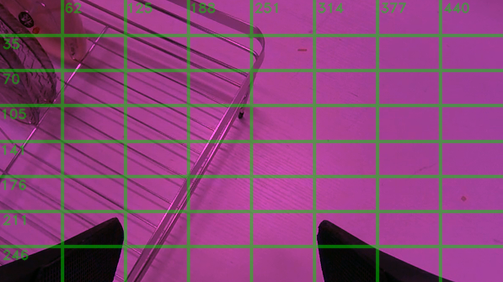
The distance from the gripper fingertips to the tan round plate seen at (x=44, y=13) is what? 36.1 centimetres
